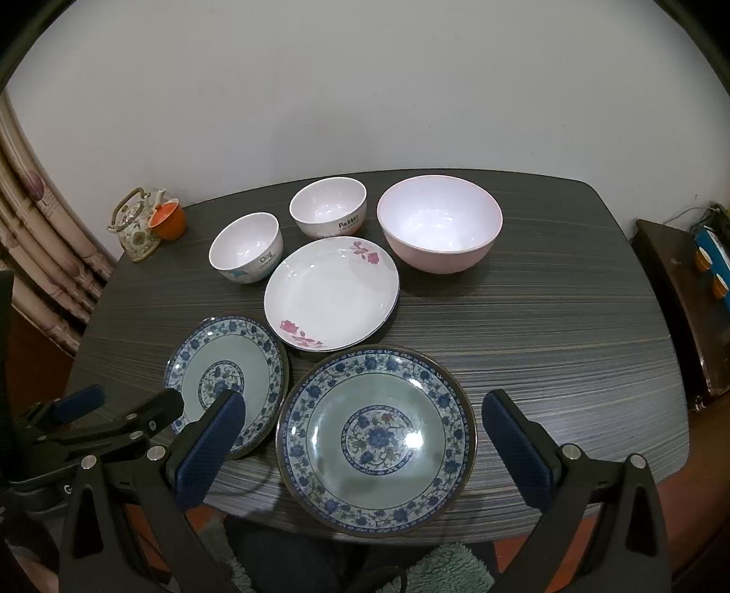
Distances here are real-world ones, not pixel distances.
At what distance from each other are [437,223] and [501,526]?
15.15 inches

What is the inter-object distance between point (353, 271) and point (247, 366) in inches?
7.25

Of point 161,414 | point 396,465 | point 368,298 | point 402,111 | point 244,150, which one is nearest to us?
point 161,414

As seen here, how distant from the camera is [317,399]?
281 millimetres

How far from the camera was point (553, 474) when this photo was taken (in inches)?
2.08

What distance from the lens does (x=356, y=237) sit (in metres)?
0.42

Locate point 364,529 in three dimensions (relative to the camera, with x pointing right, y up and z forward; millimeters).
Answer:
(0, -212, 193)

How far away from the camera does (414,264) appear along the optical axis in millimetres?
315

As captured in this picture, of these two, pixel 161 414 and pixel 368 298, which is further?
pixel 368 298

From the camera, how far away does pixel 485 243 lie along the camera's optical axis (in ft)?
0.90

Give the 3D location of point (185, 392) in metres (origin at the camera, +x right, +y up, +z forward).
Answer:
(-0.242, -0.127, 0.309)

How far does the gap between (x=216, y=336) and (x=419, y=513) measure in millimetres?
330

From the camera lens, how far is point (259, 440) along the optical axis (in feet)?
0.83

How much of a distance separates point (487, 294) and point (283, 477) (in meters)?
0.31

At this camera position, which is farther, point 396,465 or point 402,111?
point 402,111

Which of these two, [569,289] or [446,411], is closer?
[446,411]

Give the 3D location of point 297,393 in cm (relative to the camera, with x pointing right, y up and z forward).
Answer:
(-7.1, -10.1, 27.8)

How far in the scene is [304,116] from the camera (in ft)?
1.42

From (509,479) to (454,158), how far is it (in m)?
0.52

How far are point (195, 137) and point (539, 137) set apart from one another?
69.4 cm

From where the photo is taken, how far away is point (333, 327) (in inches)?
13.09

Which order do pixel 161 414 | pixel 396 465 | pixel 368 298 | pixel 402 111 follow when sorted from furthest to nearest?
pixel 402 111 > pixel 368 298 > pixel 396 465 > pixel 161 414

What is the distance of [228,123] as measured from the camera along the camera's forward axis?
0.43m
